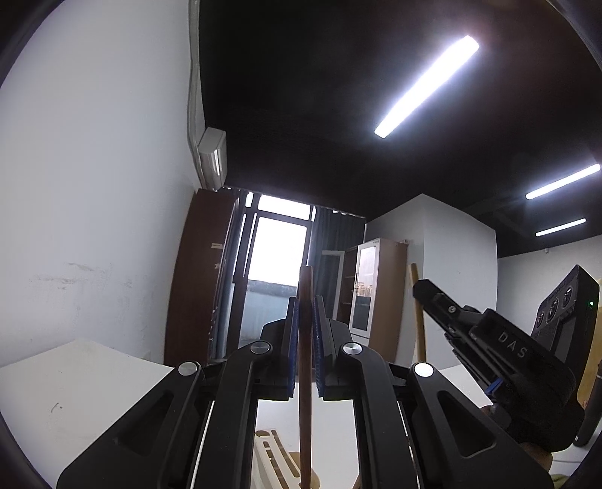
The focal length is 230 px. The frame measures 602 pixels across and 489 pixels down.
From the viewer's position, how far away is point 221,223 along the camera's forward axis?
2.039 meters

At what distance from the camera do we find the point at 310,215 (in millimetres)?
3472

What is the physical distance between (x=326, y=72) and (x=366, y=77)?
0.299 meters

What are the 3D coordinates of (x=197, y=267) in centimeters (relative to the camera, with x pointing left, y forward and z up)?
(96.5, 192.2, -15.9)

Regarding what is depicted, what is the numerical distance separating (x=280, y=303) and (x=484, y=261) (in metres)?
2.899

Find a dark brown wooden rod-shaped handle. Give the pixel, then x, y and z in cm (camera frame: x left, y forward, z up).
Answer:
[306, 376], at (-0.1, 10.0, -6.1)

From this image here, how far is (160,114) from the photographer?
895 mm

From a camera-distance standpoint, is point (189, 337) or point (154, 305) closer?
point (154, 305)

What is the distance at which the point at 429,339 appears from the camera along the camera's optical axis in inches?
77.88

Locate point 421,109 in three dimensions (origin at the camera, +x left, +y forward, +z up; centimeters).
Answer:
(-99.4, 150.9, 118.5)

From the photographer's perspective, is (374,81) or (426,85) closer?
(426,85)

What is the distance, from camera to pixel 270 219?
332.8 cm

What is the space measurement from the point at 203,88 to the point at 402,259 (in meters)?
2.487

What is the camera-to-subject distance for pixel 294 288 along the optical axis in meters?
3.254

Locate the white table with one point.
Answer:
[75,391]

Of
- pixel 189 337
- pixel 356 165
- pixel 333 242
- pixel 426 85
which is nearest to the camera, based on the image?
pixel 426 85

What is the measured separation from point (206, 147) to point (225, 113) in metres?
0.404

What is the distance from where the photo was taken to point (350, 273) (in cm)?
282.2

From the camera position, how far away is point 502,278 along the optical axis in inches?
129.21
